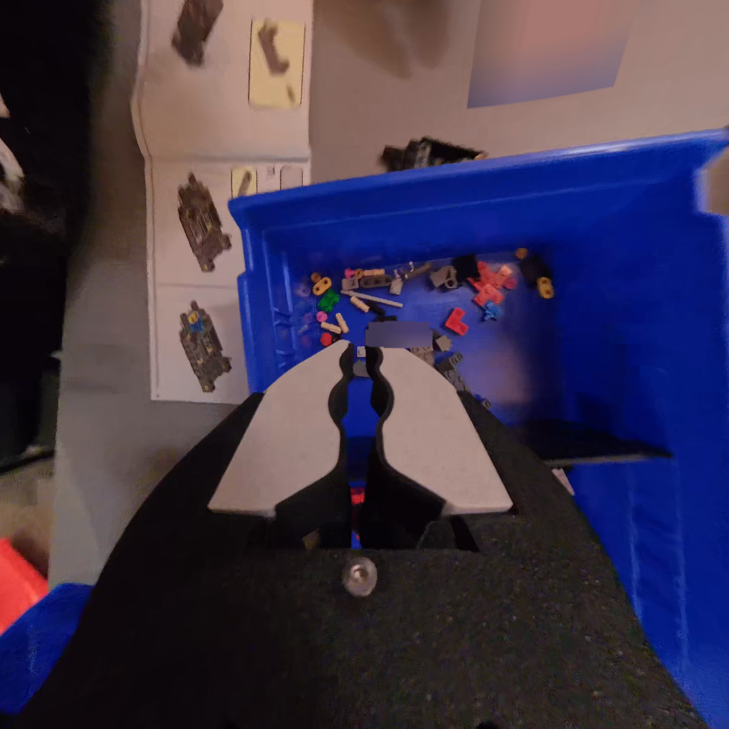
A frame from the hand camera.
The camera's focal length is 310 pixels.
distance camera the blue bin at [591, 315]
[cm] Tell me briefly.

19.8 cm or so.

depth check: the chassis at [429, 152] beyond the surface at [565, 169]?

yes

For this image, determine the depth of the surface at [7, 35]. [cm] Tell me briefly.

It's 20.6 cm away.

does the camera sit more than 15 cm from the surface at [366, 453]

yes

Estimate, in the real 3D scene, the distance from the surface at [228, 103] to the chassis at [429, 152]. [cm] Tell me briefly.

Looks like 15.4 cm.

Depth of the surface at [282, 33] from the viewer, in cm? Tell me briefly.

22.1 cm from the camera.

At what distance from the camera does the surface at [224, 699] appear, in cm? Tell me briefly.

Its depth is about 3.8 cm.

